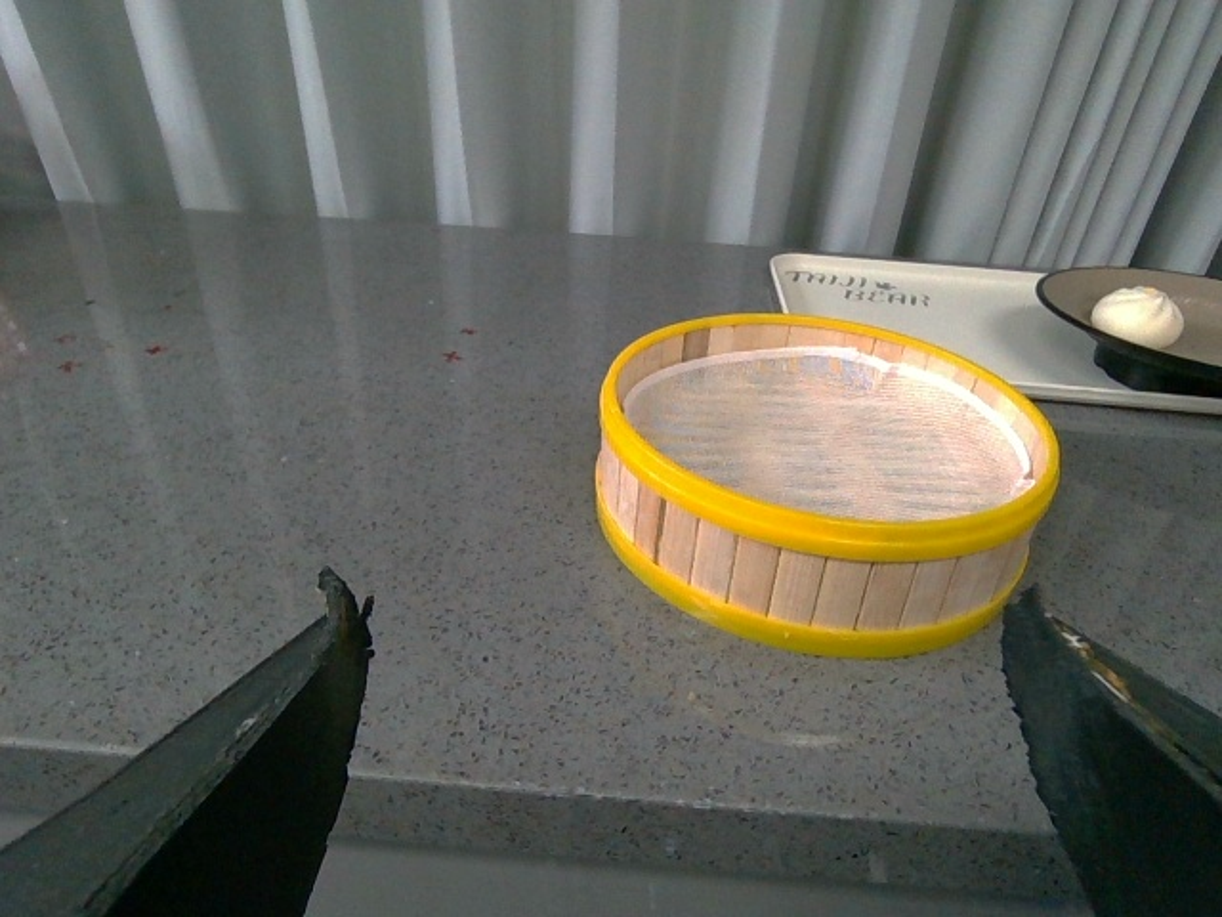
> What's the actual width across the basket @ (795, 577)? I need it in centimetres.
Looks like 18.4 centimetres.
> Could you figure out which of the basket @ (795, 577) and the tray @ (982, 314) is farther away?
The more distant is the tray.
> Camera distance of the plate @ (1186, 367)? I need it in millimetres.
About 501 millimetres from the camera.
